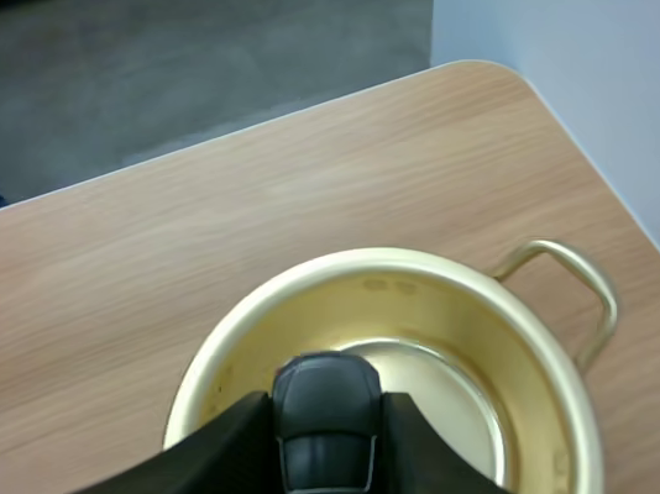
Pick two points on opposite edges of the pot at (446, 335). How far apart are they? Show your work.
Actual size ≈ 14.7 cm
Opposite edges: (224, 317), (583, 387)
Size in the image = √((583 − 224)² + (387 − 317)²) = 366 px
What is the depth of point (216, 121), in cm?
134.6
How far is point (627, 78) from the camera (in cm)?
26.3
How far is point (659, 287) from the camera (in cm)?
28.1
